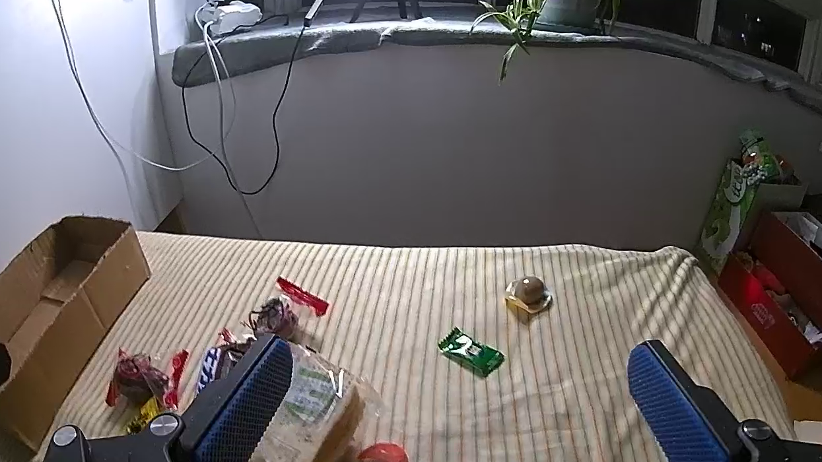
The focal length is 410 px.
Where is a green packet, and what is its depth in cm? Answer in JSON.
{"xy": [467, 351], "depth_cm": 30.1}
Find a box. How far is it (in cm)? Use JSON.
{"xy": [801, 276], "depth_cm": 56.1}
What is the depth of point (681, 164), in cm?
74.3
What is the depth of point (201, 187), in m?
0.721
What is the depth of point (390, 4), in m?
0.766
